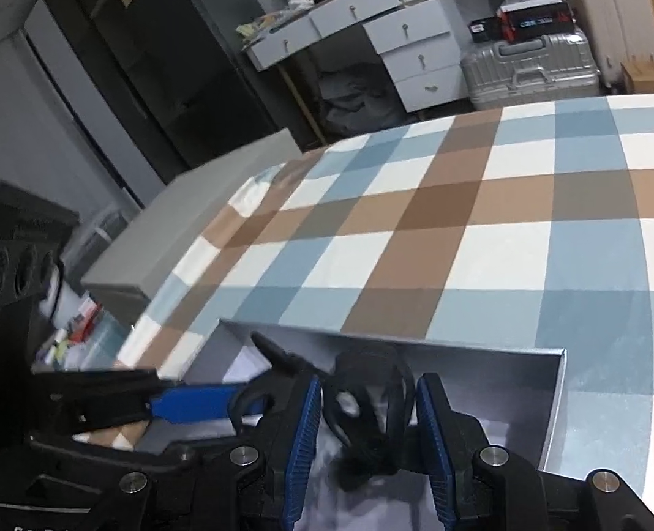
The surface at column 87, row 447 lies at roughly 9.6cm from the camera.
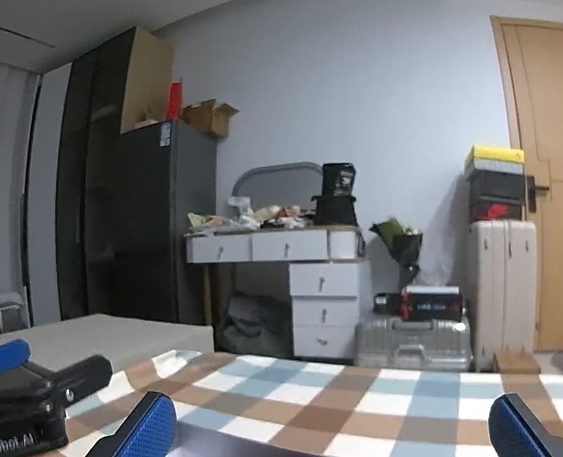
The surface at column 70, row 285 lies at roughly 255.2cm from the camera.
